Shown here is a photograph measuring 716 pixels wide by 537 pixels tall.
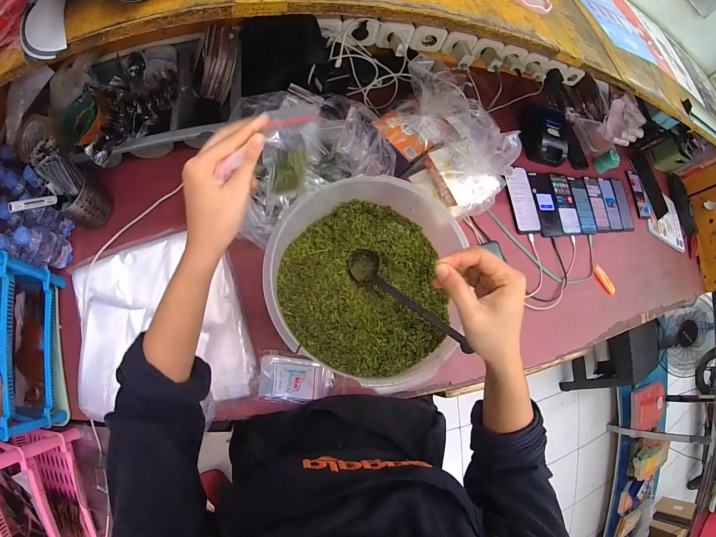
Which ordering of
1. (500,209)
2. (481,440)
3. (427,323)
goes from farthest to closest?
(500,209) → (427,323) → (481,440)

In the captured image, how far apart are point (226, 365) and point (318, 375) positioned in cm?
15.9

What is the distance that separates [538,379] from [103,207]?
1.897 metres

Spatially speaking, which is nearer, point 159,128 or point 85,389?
point 85,389

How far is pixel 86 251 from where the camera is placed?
1.731 ft

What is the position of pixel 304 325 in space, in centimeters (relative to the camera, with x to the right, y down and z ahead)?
(-6.0, 6.4, 38.0)

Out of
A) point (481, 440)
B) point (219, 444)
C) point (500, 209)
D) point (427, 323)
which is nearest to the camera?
point (481, 440)

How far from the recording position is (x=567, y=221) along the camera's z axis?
0.758 metres

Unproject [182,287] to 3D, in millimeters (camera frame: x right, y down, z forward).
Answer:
(-145, 16, 257)

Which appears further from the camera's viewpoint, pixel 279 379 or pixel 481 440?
pixel 279 379

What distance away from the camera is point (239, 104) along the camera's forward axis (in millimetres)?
529

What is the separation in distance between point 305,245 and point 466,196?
309 mm

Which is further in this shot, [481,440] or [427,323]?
[427,323]

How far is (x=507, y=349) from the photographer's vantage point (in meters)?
0.270

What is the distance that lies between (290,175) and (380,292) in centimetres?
20.8

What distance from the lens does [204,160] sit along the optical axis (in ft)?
0.813

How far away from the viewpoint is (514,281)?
26.7cm

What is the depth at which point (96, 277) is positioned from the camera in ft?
1.627

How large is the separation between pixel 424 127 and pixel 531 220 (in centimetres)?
33.9

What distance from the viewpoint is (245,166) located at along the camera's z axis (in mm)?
258

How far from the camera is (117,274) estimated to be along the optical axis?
511mm

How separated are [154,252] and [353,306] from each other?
38.5 centimetres

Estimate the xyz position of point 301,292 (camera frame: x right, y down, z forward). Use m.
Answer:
(-0.065, 0.028, 0.397)
